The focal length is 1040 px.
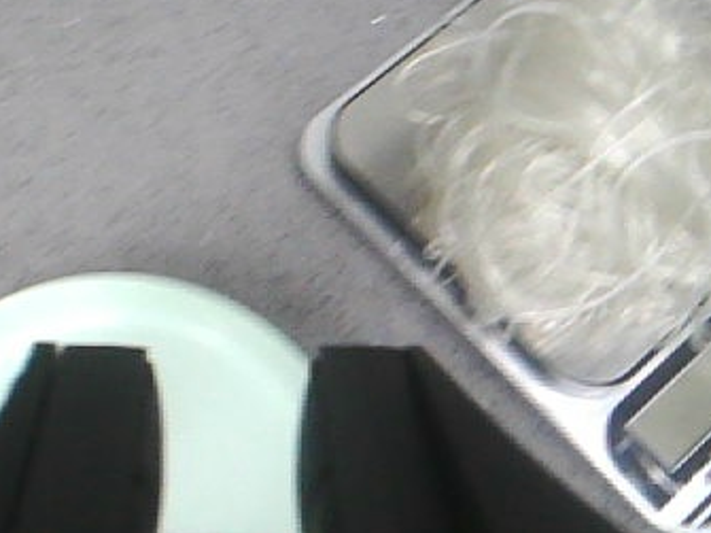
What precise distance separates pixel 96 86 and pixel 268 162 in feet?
0.274

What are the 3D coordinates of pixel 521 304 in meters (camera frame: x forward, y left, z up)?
(0.354, -0.054, -0.012)

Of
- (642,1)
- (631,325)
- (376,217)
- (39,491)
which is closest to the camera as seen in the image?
(39,491)

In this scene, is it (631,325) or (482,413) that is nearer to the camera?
(482,413)

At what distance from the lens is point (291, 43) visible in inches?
17.87

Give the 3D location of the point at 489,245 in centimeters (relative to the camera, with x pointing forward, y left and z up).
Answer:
(35.3, -4.4, 0.7)

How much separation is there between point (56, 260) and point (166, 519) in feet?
0.362

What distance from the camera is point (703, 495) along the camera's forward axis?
38.7 centimetres

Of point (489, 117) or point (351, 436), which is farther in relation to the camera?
point (489, 117)

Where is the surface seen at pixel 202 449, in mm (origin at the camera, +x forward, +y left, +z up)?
(386, 56, -67)

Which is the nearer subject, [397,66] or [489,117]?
[489,117]

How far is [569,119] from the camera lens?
0.340 metres

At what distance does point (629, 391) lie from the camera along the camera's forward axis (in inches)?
15.42

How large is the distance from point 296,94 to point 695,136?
17.3 centimetres

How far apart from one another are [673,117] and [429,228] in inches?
3.70

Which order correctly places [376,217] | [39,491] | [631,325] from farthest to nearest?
[376,217], [631,325], [39,491]

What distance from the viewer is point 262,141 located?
43.5 centimetres

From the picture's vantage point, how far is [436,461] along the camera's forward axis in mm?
94

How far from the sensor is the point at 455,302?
0.391 m

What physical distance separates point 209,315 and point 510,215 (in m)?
0.120

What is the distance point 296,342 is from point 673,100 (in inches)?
6.37

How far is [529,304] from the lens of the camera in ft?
1.160

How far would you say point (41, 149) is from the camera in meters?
0.425
